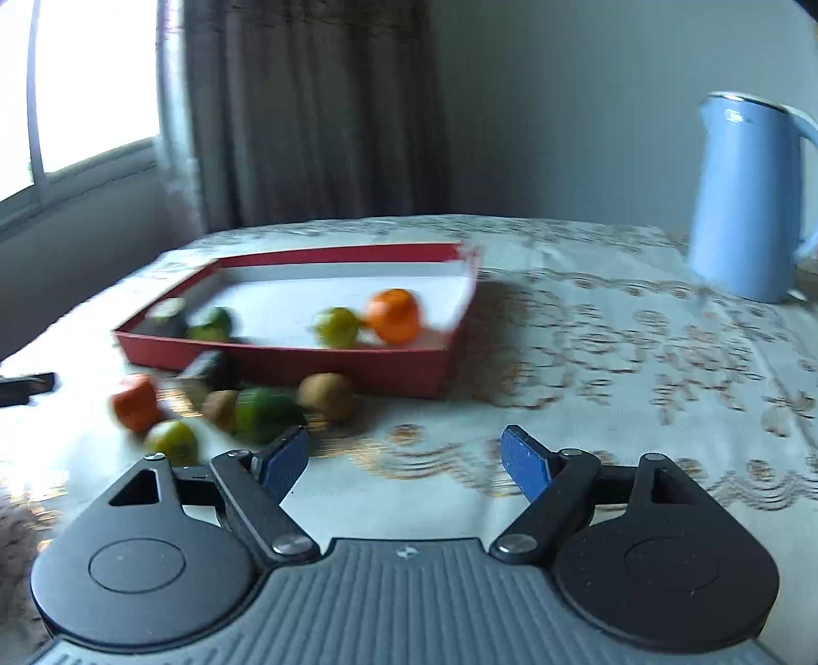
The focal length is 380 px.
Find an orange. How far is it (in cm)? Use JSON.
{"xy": [393, 312], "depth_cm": 26.6}
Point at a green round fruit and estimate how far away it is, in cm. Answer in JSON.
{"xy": [265, 414], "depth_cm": 19.4}
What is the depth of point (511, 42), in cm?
86.7
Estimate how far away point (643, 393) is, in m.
0.206
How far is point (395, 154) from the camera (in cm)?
114.0
